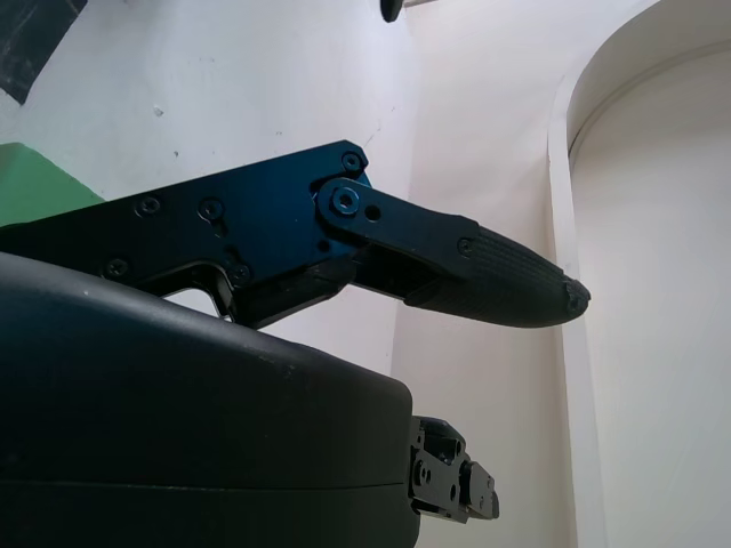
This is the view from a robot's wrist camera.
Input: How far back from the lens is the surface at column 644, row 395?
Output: 58.7 centimetres.
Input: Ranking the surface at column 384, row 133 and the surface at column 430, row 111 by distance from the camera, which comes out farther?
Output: The surface at column 430, row 111.
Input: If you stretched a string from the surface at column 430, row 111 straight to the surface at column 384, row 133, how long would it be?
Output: 30.8 centimetres.
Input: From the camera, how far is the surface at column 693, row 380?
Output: 57.3 centimetres.
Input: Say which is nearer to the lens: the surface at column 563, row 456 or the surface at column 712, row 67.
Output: The surface at column 563, row 456.
